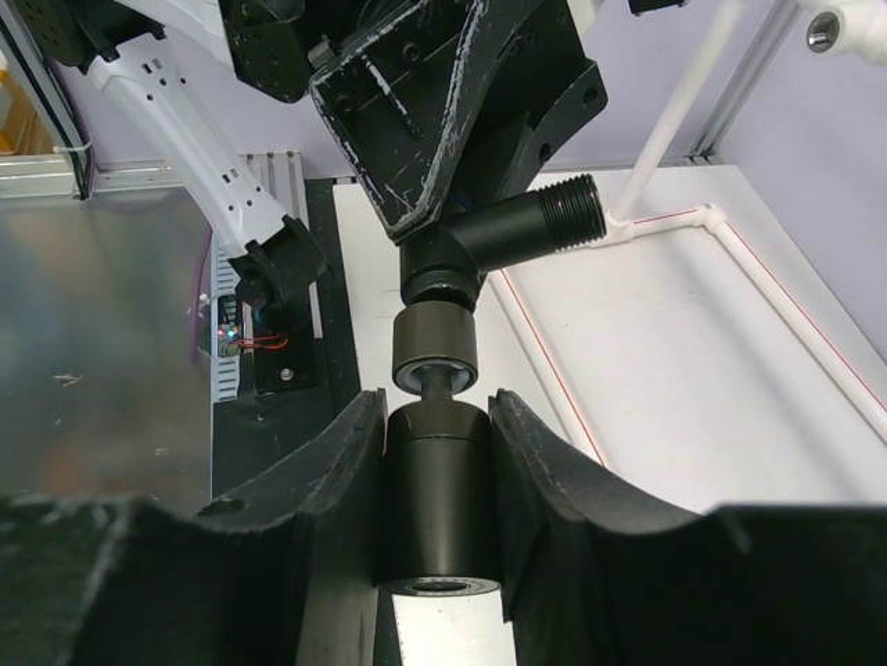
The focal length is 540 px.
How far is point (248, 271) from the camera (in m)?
0.534
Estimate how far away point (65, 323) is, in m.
0.617
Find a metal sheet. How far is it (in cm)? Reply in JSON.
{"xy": [103, 391], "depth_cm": 57.7}
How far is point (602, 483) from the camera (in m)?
0.084
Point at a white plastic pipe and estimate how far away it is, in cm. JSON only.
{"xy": [627, 204], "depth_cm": 73.0}
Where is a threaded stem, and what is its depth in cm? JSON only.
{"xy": [571, 207], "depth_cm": 15.1}
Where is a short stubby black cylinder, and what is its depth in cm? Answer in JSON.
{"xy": [438, 544], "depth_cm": 11.2}
